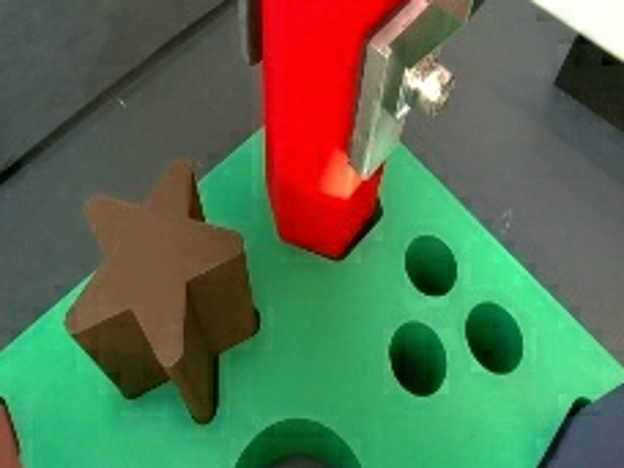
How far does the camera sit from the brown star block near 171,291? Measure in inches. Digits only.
5.0
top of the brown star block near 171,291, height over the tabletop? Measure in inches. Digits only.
3.9
